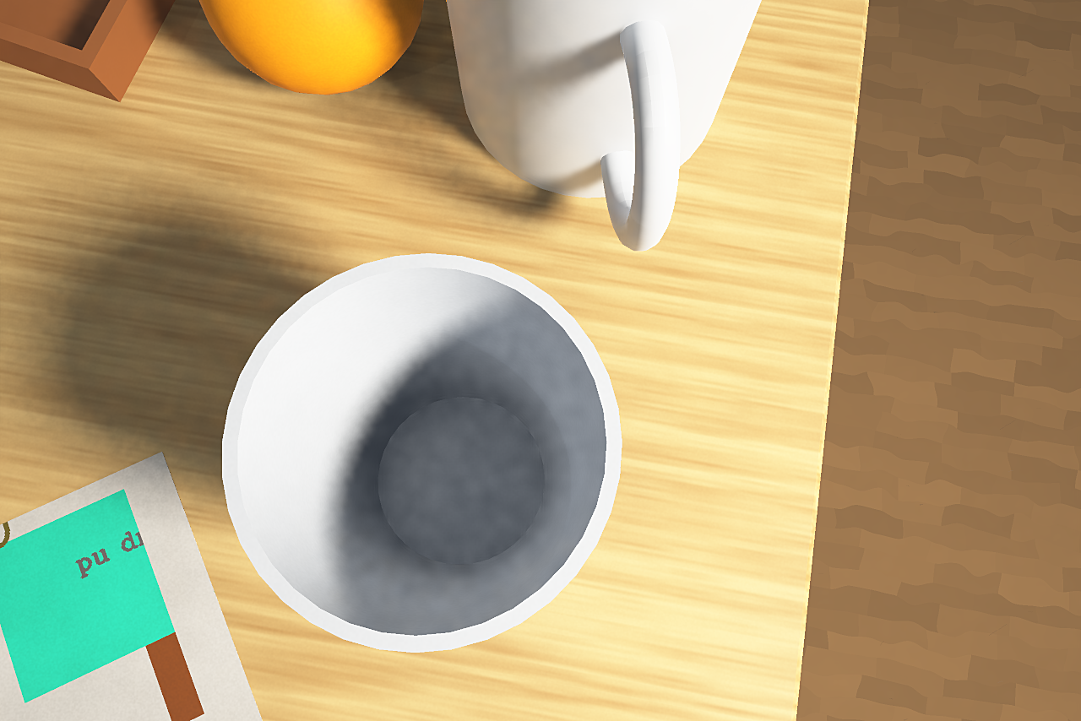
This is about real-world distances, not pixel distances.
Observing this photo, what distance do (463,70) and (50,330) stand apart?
0.150 m

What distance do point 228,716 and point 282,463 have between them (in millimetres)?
96

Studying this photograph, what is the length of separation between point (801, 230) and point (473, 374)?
0.117m

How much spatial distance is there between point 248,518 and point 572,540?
0.062m

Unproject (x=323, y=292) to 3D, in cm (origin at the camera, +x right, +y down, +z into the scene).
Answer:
(-4.4, -1.4, 16.7)

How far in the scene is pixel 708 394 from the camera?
0.820ft

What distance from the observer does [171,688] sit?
0.230m

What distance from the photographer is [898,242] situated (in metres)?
1.071

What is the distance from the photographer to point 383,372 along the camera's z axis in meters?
0.211

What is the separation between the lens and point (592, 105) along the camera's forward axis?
21.0cm

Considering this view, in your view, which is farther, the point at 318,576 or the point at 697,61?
the point at 697,61

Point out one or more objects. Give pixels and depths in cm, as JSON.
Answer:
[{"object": "cup", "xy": [421, 452], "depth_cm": 24.2}]

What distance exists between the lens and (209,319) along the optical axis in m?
0.255

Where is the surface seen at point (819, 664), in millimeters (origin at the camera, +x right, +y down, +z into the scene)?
(323, 351, 953)

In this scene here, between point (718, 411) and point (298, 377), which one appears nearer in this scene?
point (298, 377)

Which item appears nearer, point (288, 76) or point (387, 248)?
point (288, 76)

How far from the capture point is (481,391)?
238mm

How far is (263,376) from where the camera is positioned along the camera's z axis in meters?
0.166
